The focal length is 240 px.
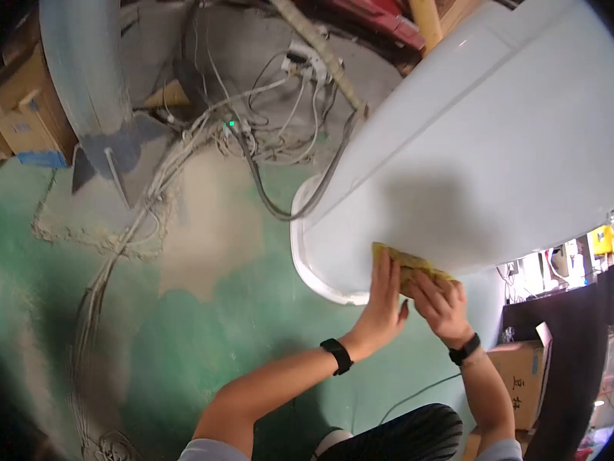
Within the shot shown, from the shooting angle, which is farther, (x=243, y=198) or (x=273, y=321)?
(x=243, y=198)

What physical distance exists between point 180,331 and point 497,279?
5.356 feet

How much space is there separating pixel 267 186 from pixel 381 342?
52.8cm

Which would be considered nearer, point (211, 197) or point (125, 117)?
point (125, 117)

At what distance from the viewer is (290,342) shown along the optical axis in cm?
57.1

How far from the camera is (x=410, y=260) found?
328 millimetres

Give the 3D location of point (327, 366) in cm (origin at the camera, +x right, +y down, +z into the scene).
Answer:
(2.9, 19.2, 29.4)

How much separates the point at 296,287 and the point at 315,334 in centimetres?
14.1

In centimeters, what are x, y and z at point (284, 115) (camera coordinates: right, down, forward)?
(-7.8, -39.0, 72.9)

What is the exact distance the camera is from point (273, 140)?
0.719 meters

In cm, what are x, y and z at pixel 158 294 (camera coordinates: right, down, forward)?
(-35.4, 15.0, 46.7)

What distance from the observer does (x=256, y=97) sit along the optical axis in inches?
25.91

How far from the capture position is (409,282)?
323 millimetres

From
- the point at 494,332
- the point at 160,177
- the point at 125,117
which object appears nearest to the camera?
the point at 125,117

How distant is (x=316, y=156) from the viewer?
2.526 feet

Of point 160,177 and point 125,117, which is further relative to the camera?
point 160,177

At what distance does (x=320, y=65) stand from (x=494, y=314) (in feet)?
4.985

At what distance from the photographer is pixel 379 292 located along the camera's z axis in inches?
13.66

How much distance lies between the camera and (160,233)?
0.529 meters

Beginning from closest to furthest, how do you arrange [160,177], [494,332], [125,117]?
[125,117] < [160,177] < [494,332]

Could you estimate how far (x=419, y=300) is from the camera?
1.005 feet

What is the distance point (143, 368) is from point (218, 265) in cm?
35.2

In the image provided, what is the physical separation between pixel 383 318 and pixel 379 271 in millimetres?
74
